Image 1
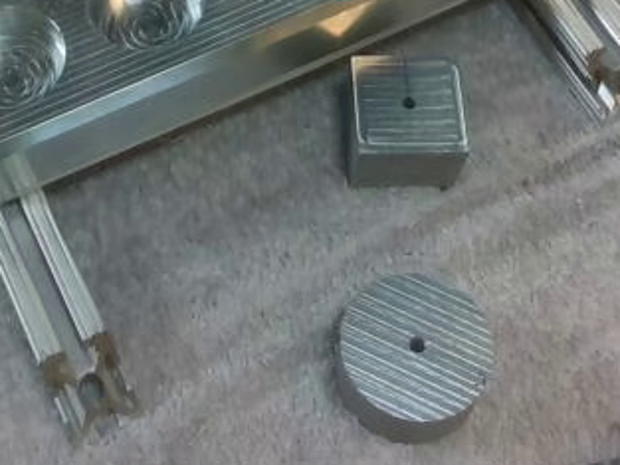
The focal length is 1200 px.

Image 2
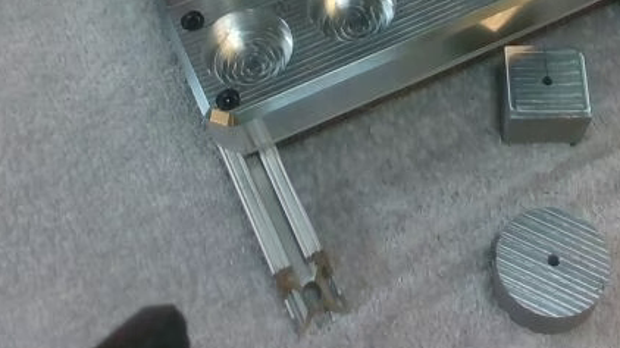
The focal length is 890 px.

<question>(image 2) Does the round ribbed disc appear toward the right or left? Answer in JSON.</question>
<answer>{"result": "right"}</answer>
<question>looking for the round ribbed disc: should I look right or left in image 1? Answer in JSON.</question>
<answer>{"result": "right"}</answer>
